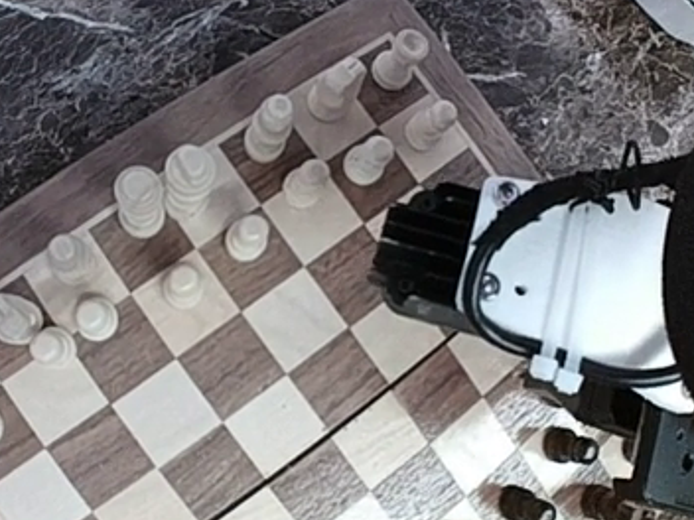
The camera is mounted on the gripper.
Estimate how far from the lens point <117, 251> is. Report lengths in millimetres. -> 247 millimetres
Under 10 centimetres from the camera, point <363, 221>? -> no
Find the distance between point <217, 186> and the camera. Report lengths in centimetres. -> 26 centimetres
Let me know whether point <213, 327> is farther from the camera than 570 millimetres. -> no
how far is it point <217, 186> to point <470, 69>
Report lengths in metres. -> 0.15 metres
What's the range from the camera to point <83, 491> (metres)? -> 0.23 metres
